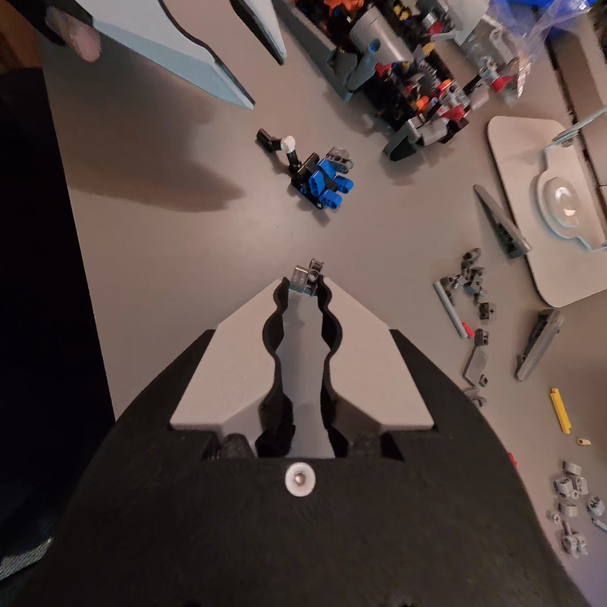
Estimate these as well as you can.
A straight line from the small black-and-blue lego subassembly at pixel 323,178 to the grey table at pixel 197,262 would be 108 mm long.
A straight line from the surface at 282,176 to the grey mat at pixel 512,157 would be 284 mm long.
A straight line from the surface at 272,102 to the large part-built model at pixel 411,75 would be 134 mm long.
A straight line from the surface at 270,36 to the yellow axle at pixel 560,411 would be 377 mm long.
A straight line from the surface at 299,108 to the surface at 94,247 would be 183 mm long.
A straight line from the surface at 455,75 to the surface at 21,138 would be 392 mm long.
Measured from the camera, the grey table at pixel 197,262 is 163 mm away.
